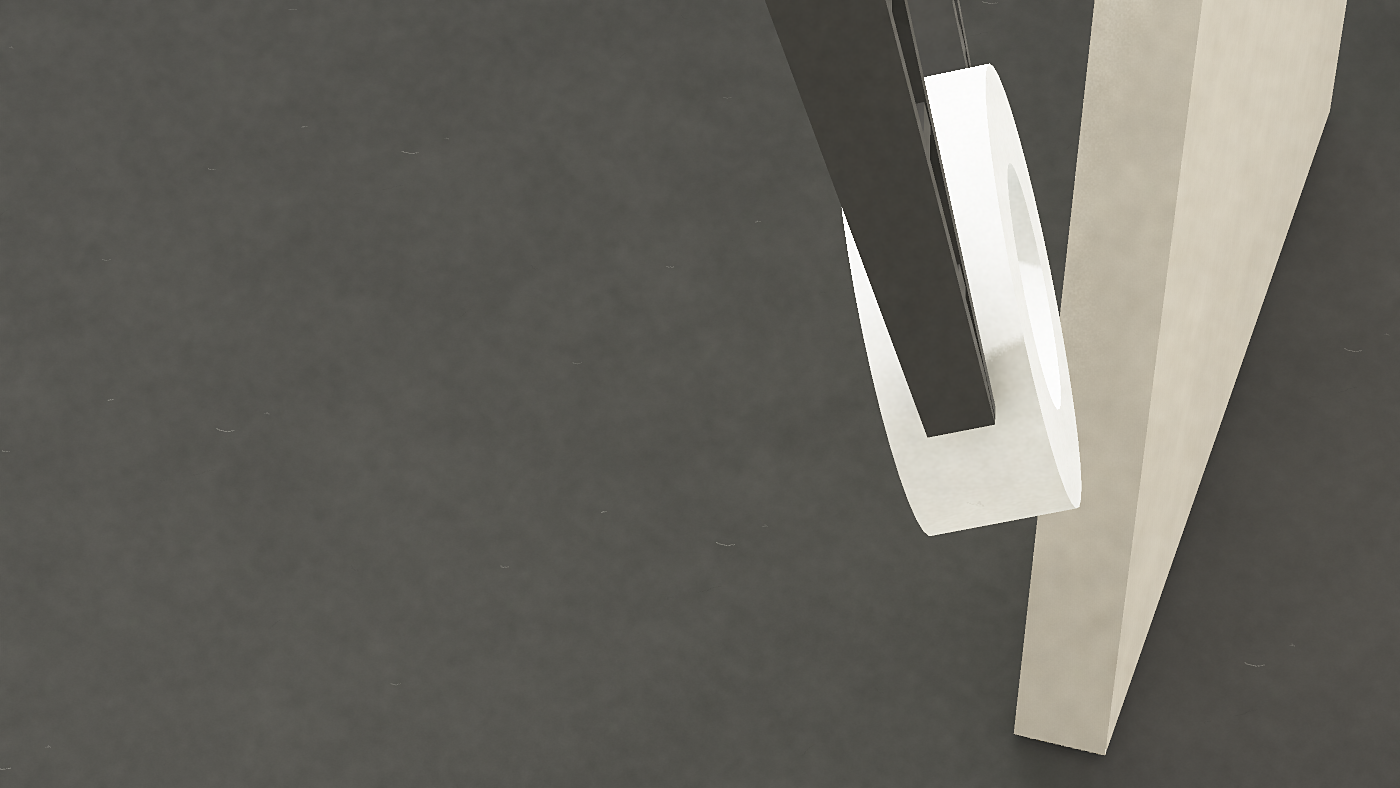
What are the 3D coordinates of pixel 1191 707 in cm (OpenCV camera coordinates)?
(24.1, 15.4, 201.6)

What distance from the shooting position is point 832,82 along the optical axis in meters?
0.456

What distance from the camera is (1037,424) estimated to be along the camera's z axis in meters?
0.500

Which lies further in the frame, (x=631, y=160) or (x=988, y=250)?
(x=631, y=160)

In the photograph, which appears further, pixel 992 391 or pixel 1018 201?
pixel 1018 201

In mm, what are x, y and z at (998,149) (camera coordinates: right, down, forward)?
(37, -30, 510)

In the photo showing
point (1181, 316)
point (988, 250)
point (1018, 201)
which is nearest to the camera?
point (988, 250)

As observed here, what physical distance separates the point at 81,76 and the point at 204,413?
33.4 centimetres

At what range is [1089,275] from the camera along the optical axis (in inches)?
71.57

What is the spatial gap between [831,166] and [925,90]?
1.9 centimetres

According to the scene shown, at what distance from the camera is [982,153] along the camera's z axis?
500 mm

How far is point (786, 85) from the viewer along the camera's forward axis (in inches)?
96.08

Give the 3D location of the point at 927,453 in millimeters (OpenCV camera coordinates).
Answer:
(28, 7, 503)

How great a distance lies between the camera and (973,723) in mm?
2001

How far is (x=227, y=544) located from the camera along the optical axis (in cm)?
208.8

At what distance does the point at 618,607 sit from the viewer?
206.0cm

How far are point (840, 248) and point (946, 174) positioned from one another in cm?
181.3

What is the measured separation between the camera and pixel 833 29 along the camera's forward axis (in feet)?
1.478

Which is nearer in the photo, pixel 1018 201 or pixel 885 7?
pixel 885 7

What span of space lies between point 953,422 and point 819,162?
6.197 feet

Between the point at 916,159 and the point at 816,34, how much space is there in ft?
0.072

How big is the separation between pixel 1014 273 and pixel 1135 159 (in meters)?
1.287

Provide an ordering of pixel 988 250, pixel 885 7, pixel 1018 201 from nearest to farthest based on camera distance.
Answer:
pixel 885 7 → pixel 988 250 → pixel 1018 201
